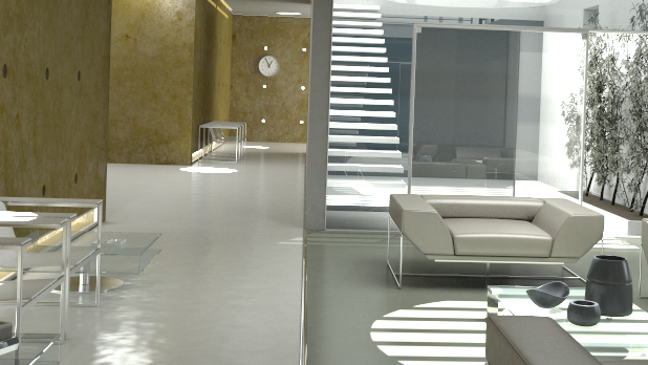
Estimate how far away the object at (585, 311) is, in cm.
496.2
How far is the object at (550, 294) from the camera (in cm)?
533.9
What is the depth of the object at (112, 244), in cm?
628.6
